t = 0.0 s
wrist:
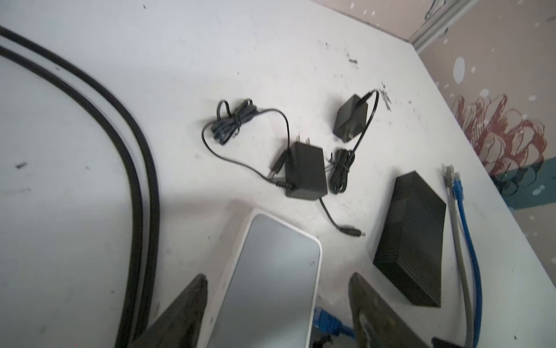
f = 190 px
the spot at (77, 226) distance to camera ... 122 millimeters
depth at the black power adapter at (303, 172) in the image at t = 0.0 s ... 186 millimeters
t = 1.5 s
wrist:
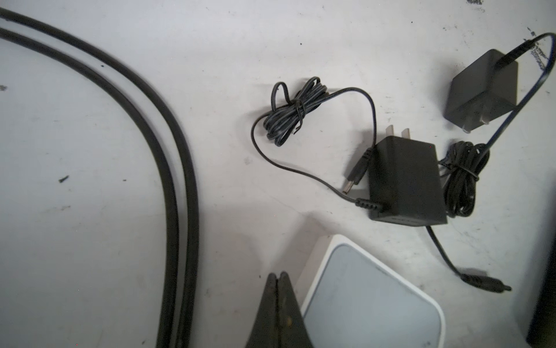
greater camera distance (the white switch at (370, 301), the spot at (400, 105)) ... The spot at (400, 105)
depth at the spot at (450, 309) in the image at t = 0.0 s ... 240 millimeters
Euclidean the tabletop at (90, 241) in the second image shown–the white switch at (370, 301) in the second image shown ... 146 millimeters
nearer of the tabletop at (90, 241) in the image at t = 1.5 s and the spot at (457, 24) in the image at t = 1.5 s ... The tabletop at (90, 241) in the image at t = 1.5 s
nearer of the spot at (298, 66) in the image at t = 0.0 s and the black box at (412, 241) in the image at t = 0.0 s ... The black box at (412, 241) in the image at t = 0.0 s
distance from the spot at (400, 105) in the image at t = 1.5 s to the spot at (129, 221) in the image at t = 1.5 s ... 213 millimeters
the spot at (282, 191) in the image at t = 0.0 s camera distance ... 196 millimeters
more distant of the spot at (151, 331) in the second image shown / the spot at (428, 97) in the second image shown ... The spot at (428, 97) in the second image shown
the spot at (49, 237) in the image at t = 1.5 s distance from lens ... 100 millimeters
